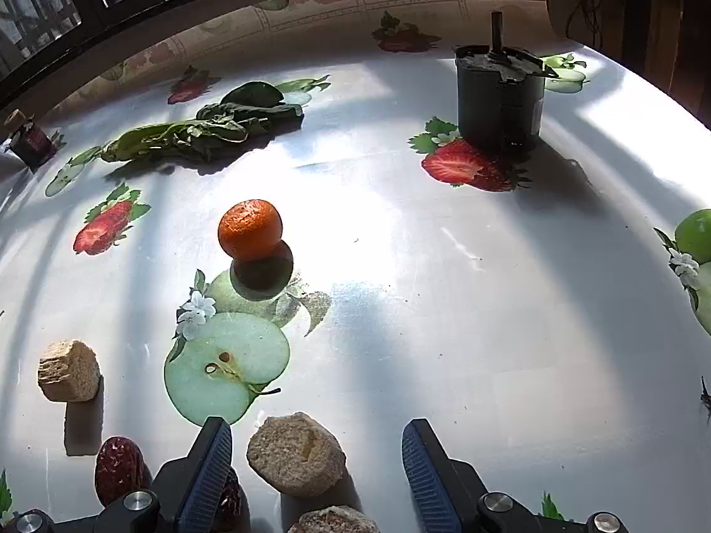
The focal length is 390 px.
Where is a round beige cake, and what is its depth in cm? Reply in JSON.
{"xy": [296, 453], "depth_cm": 10.7}
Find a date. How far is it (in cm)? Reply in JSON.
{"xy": [120, 468], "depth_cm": 12.9}
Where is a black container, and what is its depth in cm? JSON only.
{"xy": [499, 98], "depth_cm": 17.6}
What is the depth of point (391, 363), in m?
0.15
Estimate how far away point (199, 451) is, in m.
0.10
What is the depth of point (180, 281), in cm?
20.0
